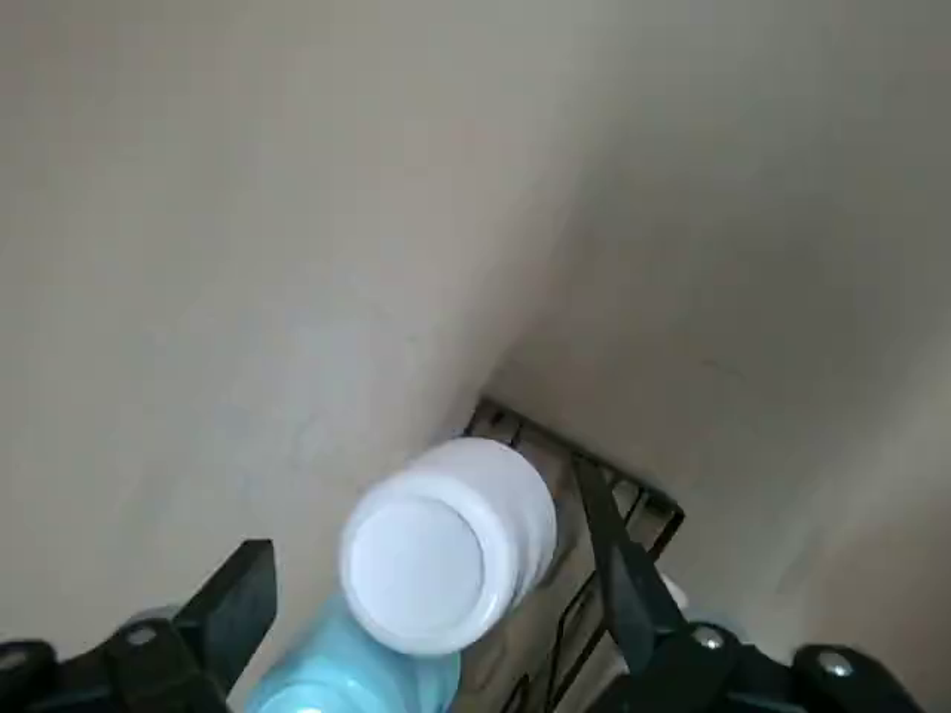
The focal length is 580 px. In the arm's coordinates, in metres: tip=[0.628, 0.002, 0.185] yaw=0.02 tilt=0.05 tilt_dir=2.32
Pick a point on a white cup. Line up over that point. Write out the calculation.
White cup: at (446, 544)
Where the gripper would land: (454, 521)
Gap right in the picture: about -0.002 m
Gap up in the picture: about -0.007 m
Picture right, in the arm's axes = (cos(yaw), sin(yaw)) = (cos(0.02), sin(0.02)) = (1.000, 0.020)
Picture up, in the arm's axes = (-sin(yaw), cos(yaw)) = (-0.020, 1.000)
Move = gap right * picture right + gap up * picture up = -0.002 * (1.000, 0.020) + (-0.007) * (-0.020, 1.000) = (-0.002, -0.007) m
Target = tip + move = (0.628, 0.002) + (-0.002, -0.007) = (0.626, -0.005) m
Length of the move = sqrt((-0.002)^2 + (-0.007)^2) = 0.007 m
Lined up before moving (within 0.02 m)? 0.007 < 0.02, so yes
